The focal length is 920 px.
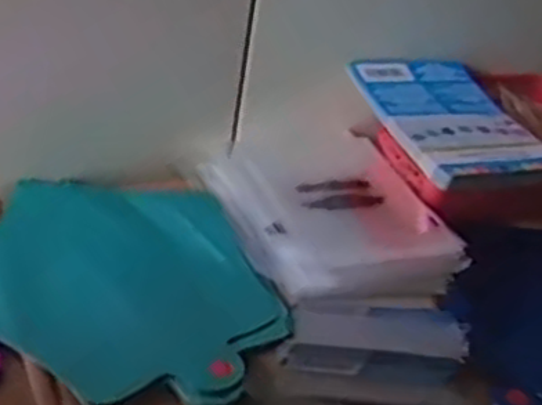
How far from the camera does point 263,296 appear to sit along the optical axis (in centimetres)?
70.9

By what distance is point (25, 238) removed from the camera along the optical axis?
2.419ft

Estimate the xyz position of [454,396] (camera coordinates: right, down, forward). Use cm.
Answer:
(12.8, 13.6, 65.8)

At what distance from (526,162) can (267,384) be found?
311 mm

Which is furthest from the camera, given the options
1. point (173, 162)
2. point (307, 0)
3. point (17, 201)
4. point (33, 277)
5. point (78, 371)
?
point (307, 0)

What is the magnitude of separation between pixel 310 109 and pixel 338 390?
26.80 inches

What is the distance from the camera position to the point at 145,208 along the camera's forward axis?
80.1 cm

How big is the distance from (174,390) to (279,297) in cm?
12.2

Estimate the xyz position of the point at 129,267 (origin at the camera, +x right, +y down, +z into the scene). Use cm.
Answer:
(-11.4, 5.2, 73.5)

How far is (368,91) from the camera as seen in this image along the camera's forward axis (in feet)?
2.853

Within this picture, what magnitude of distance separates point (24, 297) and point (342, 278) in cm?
24.8

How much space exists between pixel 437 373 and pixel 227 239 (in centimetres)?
20.4

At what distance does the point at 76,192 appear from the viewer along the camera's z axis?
2.654ft

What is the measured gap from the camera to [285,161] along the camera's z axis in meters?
1.306

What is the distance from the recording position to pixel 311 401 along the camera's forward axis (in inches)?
24.57

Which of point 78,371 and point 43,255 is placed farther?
point 43,255

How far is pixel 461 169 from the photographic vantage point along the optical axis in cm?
76.1

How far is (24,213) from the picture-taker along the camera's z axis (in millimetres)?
762

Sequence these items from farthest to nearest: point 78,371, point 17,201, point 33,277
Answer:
1. point 17,201
2. point 33,277
3. point 78,371

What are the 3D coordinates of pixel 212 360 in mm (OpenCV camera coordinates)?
(-42, 112, 651)

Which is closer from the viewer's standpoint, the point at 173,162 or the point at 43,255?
the point at 43,255

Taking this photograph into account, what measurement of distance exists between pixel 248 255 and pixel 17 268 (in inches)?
7.24

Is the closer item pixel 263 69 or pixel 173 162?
pixel 173 162
